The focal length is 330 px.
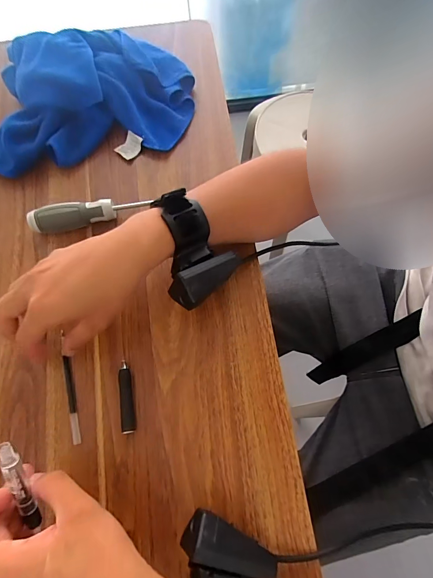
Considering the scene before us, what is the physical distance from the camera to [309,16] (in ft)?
3.76

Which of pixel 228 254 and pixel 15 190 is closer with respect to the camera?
pixel 228 254

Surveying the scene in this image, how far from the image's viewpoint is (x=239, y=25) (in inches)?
44.51

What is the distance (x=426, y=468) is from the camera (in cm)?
40.7

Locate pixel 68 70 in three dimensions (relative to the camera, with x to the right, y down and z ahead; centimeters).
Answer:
(-16.4, -24.2, 39.9)

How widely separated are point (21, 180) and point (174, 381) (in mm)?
301

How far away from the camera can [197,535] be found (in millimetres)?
228

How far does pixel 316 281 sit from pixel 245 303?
0.724ft

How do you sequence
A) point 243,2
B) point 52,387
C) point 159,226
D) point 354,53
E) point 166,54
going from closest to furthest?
point 159,226 → point 52,387 → point 166,54 → point 243,2 → point 354,53

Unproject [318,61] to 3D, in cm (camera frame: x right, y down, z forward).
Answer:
(38.7, -84.8, 129.2)

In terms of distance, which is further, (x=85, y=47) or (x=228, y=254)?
(x=85, y=47)

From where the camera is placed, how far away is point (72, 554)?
0.646 feet

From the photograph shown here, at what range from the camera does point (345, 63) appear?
1.32m

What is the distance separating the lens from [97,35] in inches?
16.50

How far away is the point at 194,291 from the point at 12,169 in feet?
0.94

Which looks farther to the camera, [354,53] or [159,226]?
[354,53]

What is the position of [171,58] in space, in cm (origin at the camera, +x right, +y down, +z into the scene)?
(-5.6, -29.2, 45.0)

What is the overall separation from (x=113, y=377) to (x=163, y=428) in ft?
0.23

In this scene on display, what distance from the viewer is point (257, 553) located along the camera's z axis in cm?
23.5

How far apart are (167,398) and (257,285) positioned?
0.472 feet

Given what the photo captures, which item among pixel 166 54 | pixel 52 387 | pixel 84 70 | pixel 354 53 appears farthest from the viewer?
pixel 354 53

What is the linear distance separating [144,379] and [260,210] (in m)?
0.20

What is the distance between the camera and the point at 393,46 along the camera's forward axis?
1.28 meters
